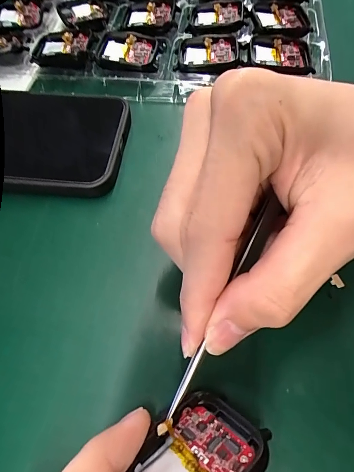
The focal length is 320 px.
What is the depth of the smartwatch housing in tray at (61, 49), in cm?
24.5
